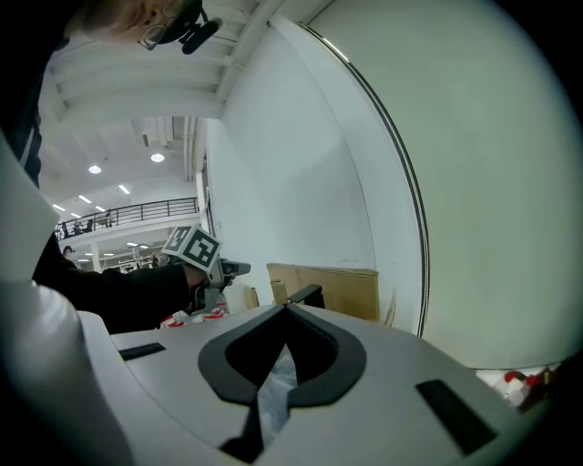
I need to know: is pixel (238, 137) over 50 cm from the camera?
yes
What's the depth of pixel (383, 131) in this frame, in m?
0.234 m from the camera.
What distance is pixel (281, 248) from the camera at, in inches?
I'd estimate 26.5 in.
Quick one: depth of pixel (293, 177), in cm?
Its depth is about 52.7 cm.
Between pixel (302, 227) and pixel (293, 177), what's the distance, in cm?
It's about 20.9 cm.
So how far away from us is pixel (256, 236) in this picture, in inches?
The depth is 35.0 in.
